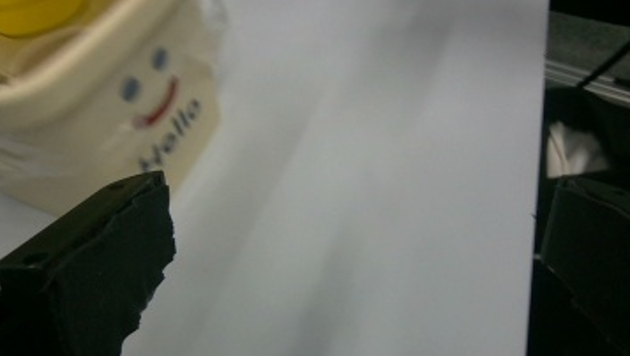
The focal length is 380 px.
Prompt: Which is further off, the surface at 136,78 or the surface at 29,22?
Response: The surface at 29,22 sits farther back.

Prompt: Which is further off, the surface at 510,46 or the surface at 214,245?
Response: The surface at 510,46 sits farther back.

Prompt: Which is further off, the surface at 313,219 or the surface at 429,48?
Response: The surface at 429,48 sits farther back.

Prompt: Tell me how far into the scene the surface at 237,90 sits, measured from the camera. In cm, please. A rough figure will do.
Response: Its depth is about 36 cm.

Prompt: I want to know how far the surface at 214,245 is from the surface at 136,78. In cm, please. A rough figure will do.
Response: Around 13 cm.

